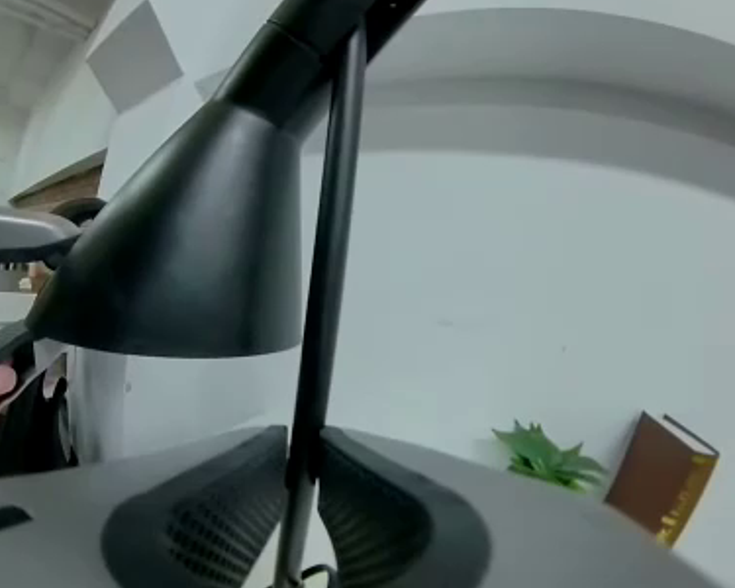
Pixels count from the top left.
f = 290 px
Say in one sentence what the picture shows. A gripper with dark ribbed fingers is around the pole of a black lamp in a white-walled room.
Pixel [93, 392] is it farther from camera than the thin upright stem seen at [326, 273]? yes
Which sits closer to the camera, pixel [457, 394] or pixel [269, 371], in this frame? Reply in plain English. Between pixel [269, 371] and pixel [457, 394], the nearer to the camera turns out to be pixel [457, 394].
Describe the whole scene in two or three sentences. A black lamp with a cone-shaped shade and a slim pole fills much of the view, in front of a pale wall with a grey curved band. Two dark, ribbed gripper fingers close around the pole at the bottom. Green leaves and a brown book with gold markings are visible at the lower right, and some dark, partly hidden items are at the left edge.
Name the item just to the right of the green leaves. A brown book
I need to know if pixel [534, 273] is closer than 90 cm to the camera. yes
which is nearer, pixel [553, 326] or pixel [61, 85]
Reply in plain English. Looking at pixel [553, 326] and pixel [61, 85], what sits nearer the lens is pixel [553, 326].
